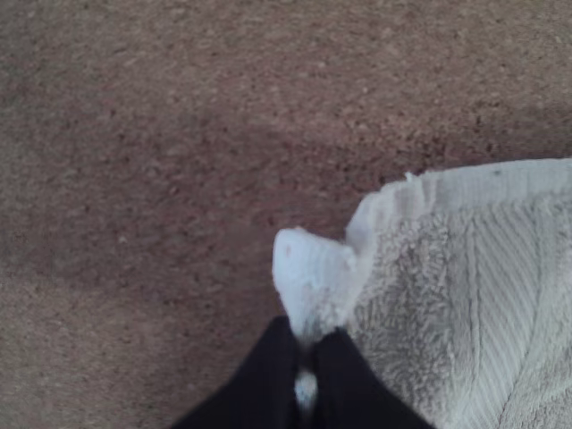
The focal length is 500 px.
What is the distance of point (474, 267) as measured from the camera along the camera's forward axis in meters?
0.121

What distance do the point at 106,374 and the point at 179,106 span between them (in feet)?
0.222

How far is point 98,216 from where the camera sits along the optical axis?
99 mm

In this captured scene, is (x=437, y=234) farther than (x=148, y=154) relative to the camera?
Yes

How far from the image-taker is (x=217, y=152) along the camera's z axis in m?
0.099

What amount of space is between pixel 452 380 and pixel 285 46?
0.096m

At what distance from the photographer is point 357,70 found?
0.318 feet

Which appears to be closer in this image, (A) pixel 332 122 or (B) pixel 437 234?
(A) pixel 332 122

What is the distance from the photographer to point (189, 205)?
10.1cm

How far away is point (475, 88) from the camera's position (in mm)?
100

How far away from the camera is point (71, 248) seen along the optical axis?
0.330 feet

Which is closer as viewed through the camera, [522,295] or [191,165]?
[191,165]

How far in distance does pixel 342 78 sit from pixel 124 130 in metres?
0.047

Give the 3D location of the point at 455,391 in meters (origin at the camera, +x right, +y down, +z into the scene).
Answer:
(0.042, 0.047, 0.127)

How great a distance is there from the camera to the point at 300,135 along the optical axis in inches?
3.91

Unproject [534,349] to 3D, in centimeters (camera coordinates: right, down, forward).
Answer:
(6.7, 3.8, 12.9)

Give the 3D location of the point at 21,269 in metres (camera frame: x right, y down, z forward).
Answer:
(-0.070, 0.011, 0.100)

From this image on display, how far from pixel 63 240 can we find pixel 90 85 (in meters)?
0.036

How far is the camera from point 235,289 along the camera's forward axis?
0.106m

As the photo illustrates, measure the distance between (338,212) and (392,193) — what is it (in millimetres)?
13
